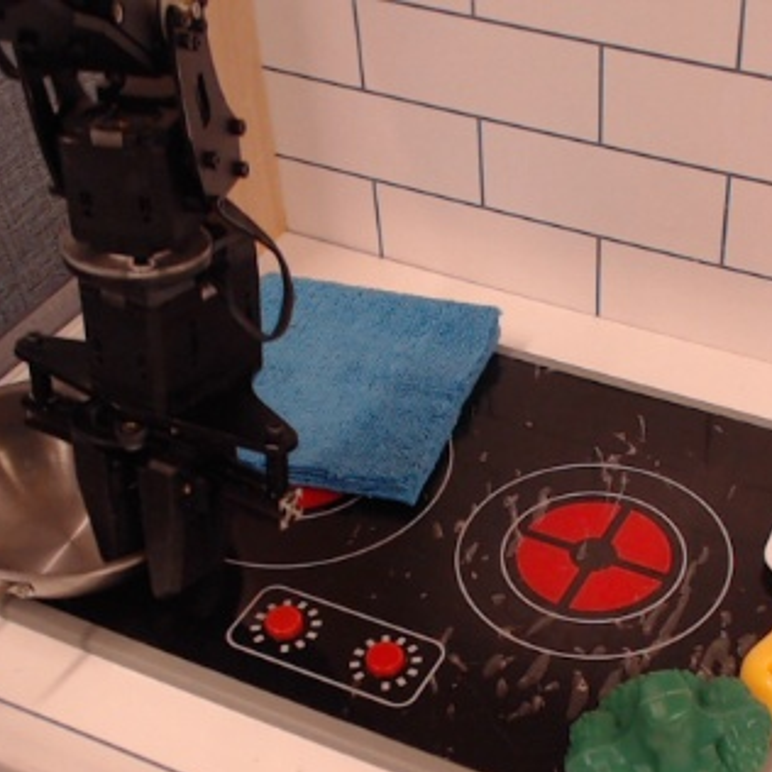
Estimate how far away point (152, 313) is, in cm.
40.4
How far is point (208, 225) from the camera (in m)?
0.423
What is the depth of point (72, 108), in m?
0.401
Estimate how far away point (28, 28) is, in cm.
33.4
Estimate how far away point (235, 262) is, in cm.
42.5
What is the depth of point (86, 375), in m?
0.436
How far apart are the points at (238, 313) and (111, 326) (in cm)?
3.8
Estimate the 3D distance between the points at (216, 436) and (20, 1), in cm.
14.1
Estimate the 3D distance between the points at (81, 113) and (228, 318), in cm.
6.9
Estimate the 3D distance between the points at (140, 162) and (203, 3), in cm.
4.3
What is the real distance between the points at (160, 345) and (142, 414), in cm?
2.3
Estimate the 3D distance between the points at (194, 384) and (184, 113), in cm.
8.2
